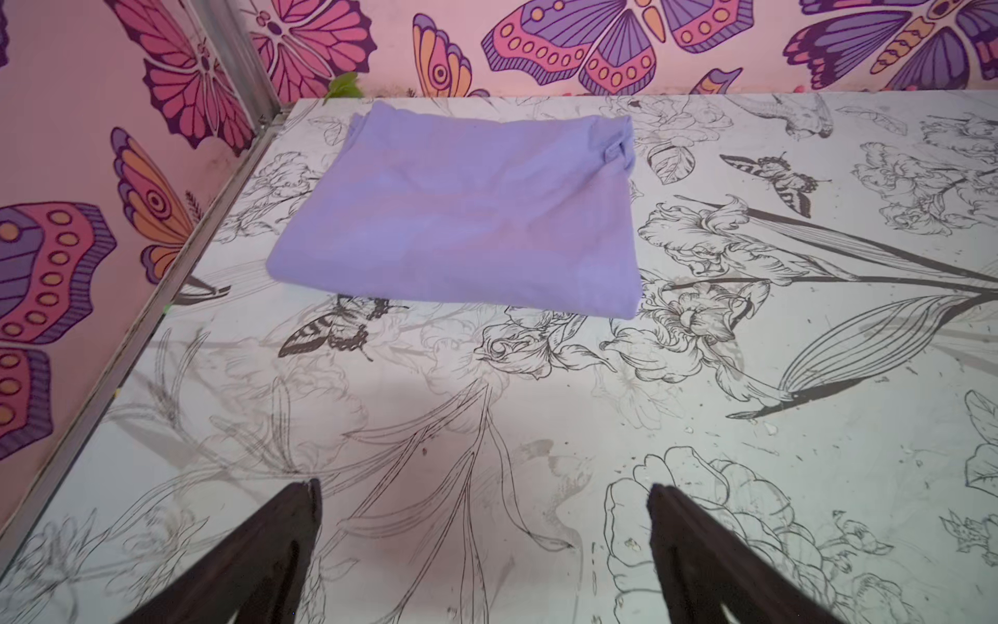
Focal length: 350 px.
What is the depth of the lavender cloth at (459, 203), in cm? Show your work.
Actual span ≈ 25.5 cm
Opposite edges: (313, 192), (630, 218)
Span in the image = √((630 − 313)² + (218 − 192)²) = 318 px
Distance = focal length × actual span / span in the image = 350 × 25.5 / 318 = 28.1 cm
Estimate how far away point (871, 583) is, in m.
0.17
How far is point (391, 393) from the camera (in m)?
0.23
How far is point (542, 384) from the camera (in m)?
0.23
